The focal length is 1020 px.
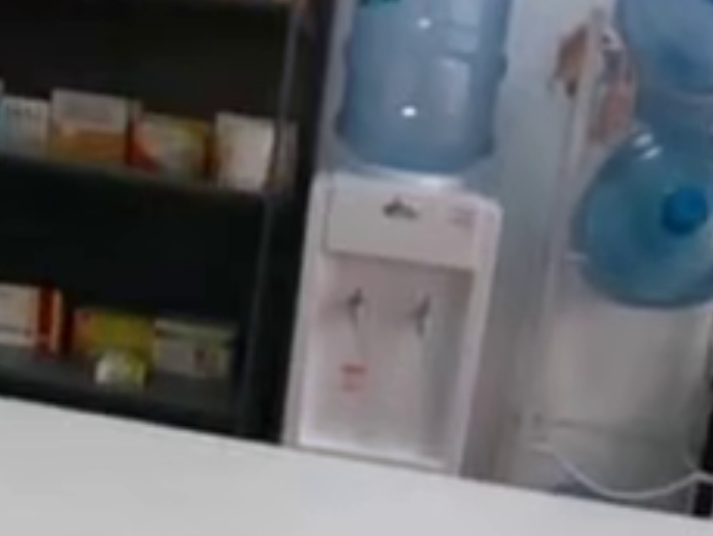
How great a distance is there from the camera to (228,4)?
70.61 inches

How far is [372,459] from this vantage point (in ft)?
5.509

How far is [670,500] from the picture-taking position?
1.961 m

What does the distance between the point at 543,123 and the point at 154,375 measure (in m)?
0.863

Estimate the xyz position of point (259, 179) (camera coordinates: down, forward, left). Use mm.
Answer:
(-148, 1739, 165)

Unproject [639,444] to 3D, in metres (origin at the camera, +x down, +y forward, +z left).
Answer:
(0.349, 2.011, -0.557)

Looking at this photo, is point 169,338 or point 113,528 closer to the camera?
point 113,528

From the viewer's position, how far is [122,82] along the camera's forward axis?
199.8 centimetres

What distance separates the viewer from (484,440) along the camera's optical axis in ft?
6.631

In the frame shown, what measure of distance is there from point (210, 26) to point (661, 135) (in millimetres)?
856

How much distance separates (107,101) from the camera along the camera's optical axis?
1892mm

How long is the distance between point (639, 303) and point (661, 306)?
0.033 metres

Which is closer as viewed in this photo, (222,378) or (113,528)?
(113,528)

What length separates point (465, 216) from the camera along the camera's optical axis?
1.586m

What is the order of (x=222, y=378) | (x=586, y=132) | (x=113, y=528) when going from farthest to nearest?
(x=222, y=378) → (x=586, y=132) → (x=113, y=528)

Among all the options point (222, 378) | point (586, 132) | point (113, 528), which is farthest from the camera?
point (222, 378)

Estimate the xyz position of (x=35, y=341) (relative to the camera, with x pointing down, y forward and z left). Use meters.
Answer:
(0.144, 1.969, 0.629)

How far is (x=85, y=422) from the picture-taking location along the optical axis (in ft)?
2.267

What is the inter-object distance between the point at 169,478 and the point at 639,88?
1.218 metres

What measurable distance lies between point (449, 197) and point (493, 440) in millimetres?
626

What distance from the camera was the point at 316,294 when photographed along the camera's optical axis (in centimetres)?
163.2

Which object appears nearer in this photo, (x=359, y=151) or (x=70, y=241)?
(x=359, y=151)

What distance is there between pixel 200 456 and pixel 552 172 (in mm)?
1395
